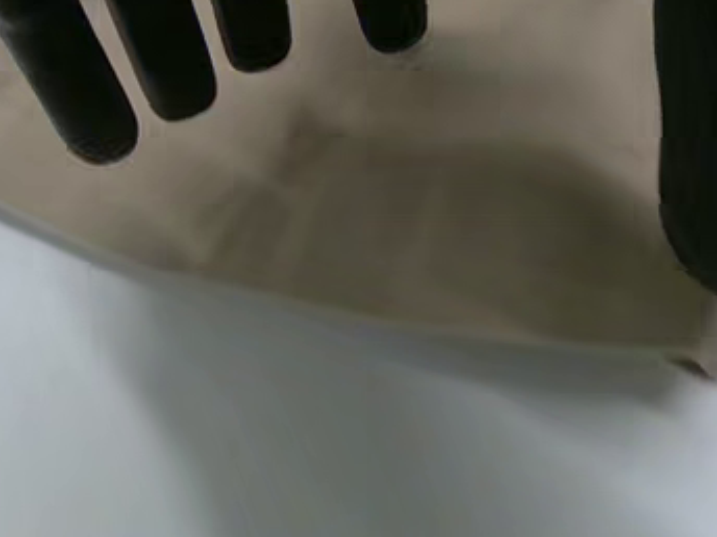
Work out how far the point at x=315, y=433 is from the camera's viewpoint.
0.175 meters.
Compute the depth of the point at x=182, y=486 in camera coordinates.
0.176 meters.
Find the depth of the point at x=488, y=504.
0.159 meters.
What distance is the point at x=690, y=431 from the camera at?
0.159 meters.
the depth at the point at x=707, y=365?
0.162 meters.
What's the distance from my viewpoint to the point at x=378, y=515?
0.163 meters.
